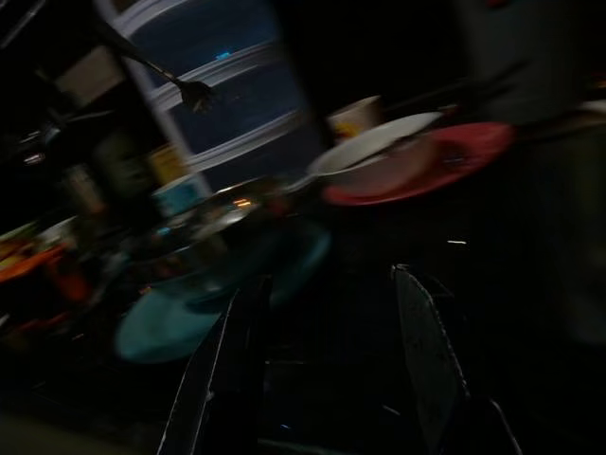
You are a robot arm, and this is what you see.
excess range of the spot at column 154, row 166 relative to the spot at column 418, row 324 (m): 0.709
excess range of the spot at column 289, row 97 relative to the spot at column 463, row 136 (m): 0.164
excess range of the spot at column 86, row 167 relative to the spot at column 340, row 354 (m): 0.497
sensor-to-spot at column 204, row 368 distance (m): 0.070
3D distance between the spot at column 340, row 354 and the spot at column 463, row 136 (m): 0.328
